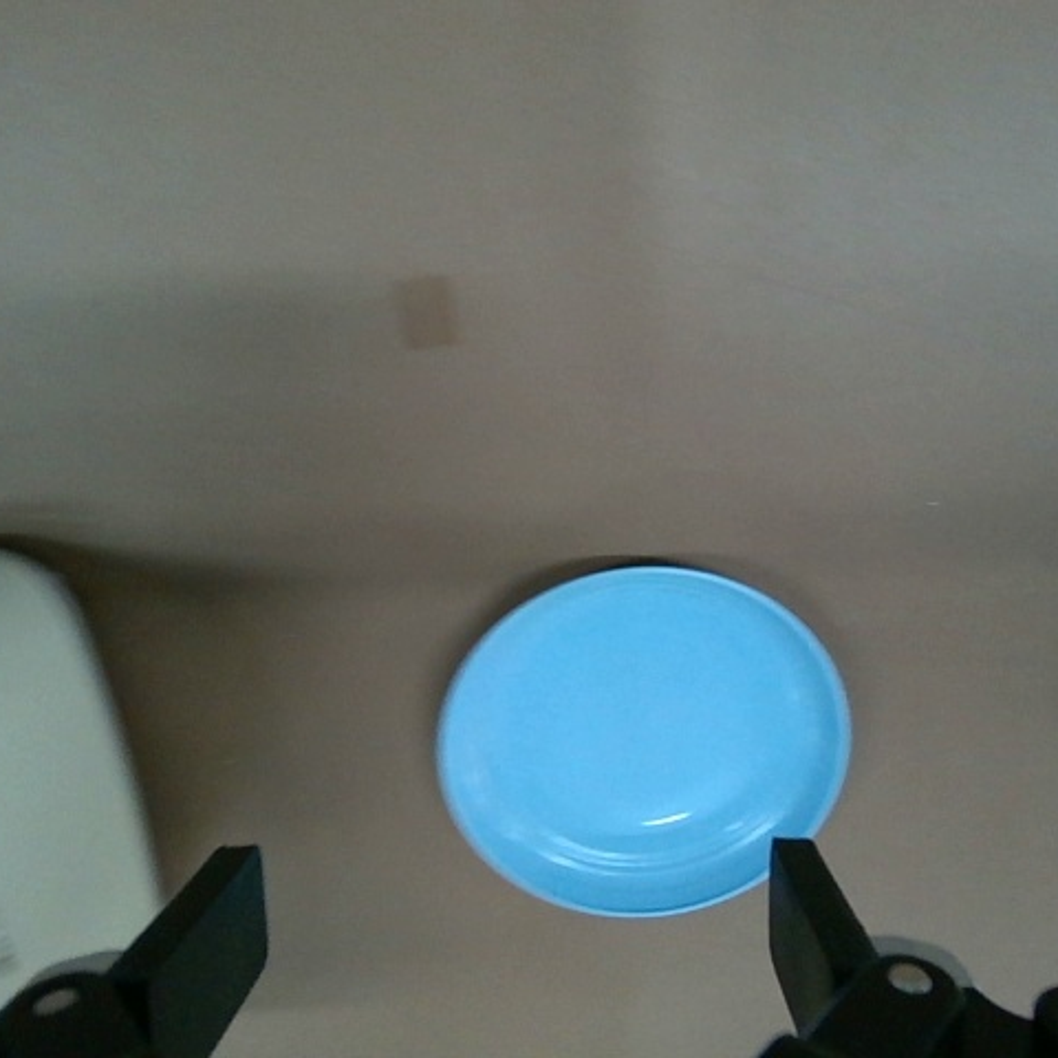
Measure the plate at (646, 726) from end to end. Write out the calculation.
Real size ≈ 20.1 cm
Edges: (439, 741), (849, 741)
Apparent size = 849 − 439 = 410 px
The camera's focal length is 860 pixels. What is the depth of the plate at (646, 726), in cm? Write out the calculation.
Distance = focal length × real size ÷ apparent size = 860 × 20.1 ÷ 410 = 42.2 cm
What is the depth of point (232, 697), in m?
0.43
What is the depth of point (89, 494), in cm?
38.9
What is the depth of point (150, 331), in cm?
36.7
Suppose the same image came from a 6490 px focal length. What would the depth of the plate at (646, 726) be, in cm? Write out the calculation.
Distance = focal length × real size ÷ apparent size = 6490 × 20.1 ÷ 410 = 318.2 cm
